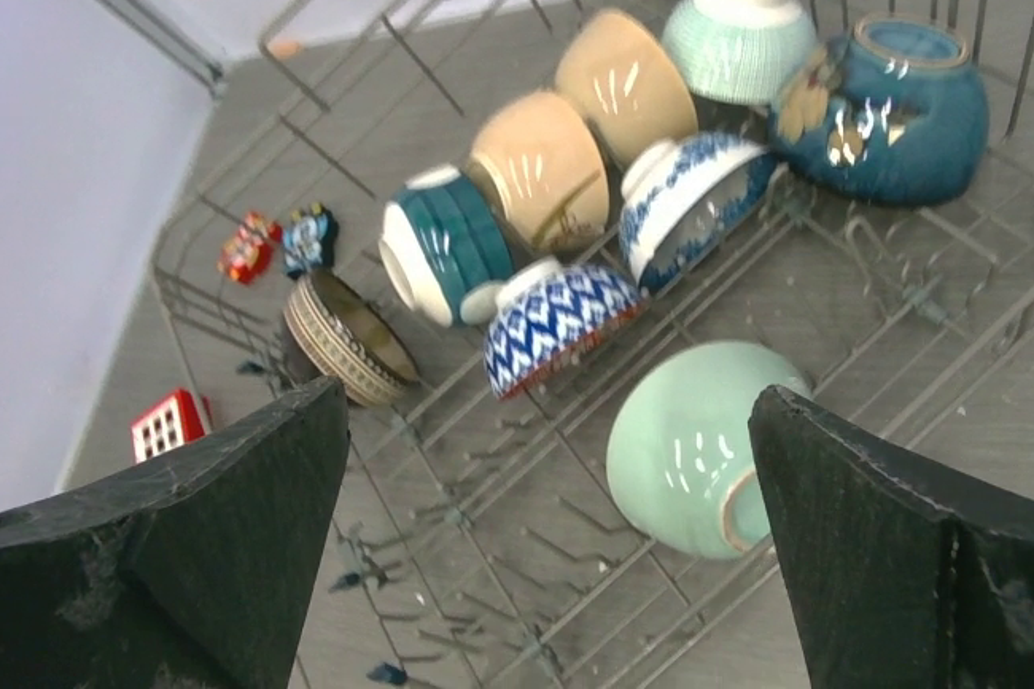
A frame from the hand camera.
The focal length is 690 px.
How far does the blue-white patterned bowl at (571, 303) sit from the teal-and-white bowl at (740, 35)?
20.9 cm

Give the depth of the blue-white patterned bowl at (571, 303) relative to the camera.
39.4 cm

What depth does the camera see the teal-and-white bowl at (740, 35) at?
44.0 cm

